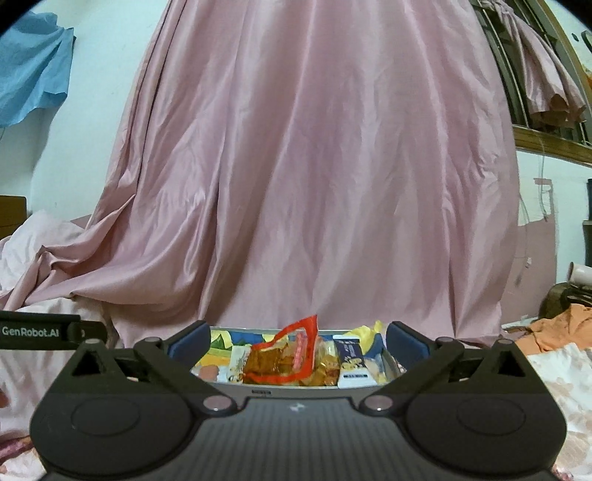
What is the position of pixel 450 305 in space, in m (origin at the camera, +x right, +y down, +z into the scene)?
(0.377, 0.118, 0.600)

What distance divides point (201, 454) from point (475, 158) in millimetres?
710

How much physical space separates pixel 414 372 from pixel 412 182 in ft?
1.850

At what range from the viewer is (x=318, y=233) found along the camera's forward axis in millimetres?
583

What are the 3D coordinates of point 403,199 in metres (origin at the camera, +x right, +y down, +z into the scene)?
(0.225, -0.125, 0.556)

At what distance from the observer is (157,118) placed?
514 millimetres

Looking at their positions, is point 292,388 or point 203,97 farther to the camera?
point 203,97

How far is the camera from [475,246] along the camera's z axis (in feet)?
1.762

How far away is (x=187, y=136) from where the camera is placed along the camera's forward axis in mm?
575

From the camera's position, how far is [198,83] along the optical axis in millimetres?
566

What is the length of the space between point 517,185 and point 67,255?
1034 millimetres

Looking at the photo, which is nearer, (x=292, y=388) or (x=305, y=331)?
(x=292, y=388)

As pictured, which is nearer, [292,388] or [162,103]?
[292,388]

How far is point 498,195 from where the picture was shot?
498 millimetres

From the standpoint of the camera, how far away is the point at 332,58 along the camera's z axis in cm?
53.6

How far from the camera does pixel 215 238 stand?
0.537 metres

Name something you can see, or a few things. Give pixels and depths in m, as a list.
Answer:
- red-edged packet (285,355): 0.315 m

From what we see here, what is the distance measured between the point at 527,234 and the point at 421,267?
389 millimetres
